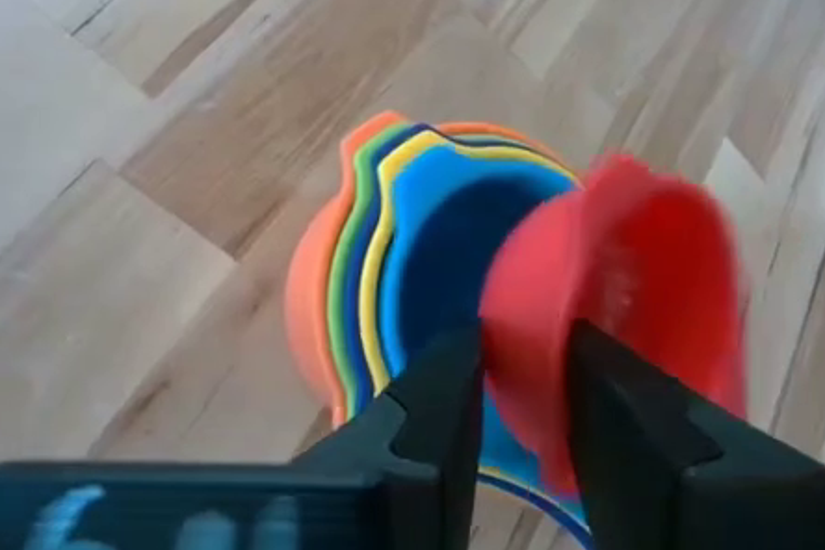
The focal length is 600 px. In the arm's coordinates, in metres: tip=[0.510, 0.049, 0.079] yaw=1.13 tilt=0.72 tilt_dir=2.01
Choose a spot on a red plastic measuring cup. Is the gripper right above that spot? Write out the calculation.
Red plastic measuring cup: pixel (630, 303)
Going straight down, the gripper lands at: (368, 350)
Offset right in the image ≈ 0.026 m
Offset up in the image ≈ 0.009 m
Image right, in the arm's axes = (cos(yaw), sin(yaw)) = (cos(1.13), sin(1.13)) = (0.427, 0.904)
Image up, in the arm's axes = (-sin(yaw), cos(yaw)) = (-0.904, 0.427)
Move = offset right × image right + offset up × image up = 0.026 × (0.427, 0.904) + 0.009 × (-0.904, 0.427) = (0.003, 0.027) m
Target = tip + move = (0.510, 0.049) + (0.003, 0.027) = (0.513, 0.076) m
Distance to move = √(0.003² + 0.027²) = 0.027 m
Lined up (within 0.02 m)? 0.027 ≥ 0.02, so no
